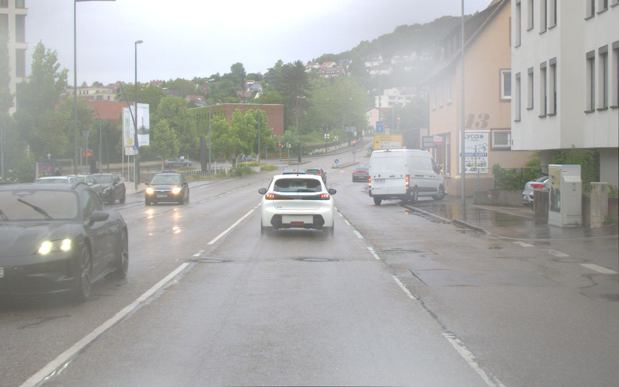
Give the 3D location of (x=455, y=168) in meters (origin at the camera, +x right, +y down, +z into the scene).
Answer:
(8.36, -1.18, 62.33)

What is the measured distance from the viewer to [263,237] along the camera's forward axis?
24.4 m

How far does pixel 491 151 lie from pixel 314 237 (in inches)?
1339

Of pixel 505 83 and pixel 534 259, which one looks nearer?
pixel 534 259

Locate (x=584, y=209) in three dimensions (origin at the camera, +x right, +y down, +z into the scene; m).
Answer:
(6.89, 0.50, 27.51)

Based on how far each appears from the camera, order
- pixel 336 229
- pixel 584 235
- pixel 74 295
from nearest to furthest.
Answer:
pixel 74 295 < pixel 336 229 < pixel 584 235

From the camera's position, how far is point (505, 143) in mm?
57309

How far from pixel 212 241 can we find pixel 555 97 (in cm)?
1792

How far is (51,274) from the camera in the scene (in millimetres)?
12724

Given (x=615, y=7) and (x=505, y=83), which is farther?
(x=505, y=83)

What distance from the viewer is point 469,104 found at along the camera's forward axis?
57.3 m

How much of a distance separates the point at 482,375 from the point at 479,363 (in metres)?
0.60

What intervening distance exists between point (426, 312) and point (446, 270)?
4693mm

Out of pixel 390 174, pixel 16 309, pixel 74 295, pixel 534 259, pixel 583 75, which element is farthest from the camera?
pixel 390 174

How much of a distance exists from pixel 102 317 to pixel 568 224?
18664mm

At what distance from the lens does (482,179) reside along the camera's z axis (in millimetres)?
57409

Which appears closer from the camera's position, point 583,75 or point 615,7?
point 615,7

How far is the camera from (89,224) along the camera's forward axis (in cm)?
1286

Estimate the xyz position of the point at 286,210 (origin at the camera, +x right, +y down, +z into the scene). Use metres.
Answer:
(-0.47, 0.45, 24.58)

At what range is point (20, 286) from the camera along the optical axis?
41.0 feet

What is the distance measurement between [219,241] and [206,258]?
4.34 metres

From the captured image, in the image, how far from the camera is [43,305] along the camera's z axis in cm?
1275

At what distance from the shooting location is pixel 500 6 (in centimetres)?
5980
